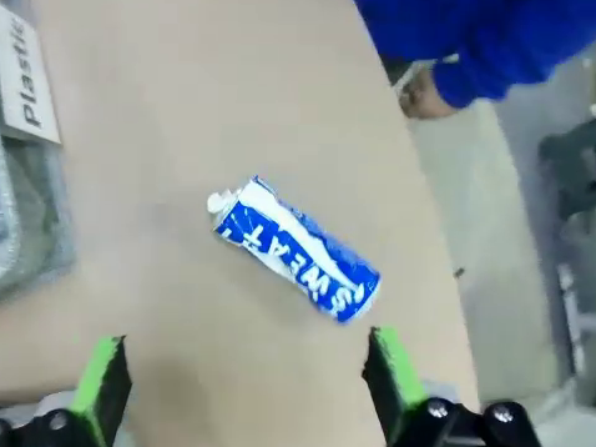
Query: How long is the blue can in actual size in inches? Return JSON.
Result: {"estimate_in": 5.3}
Query: Looking at the picture, what's the actual width of the blue can in inches? Return JSON.
Result: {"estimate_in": 1.8}
Query: Report the depth value at the blue can. (in inches) Return JSON.
Result: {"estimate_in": 12.0}
Query: Work out how far the tabletop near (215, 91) is from the camera's viewpoint. (in inches) Return JSON.
Result: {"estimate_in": 14.3}
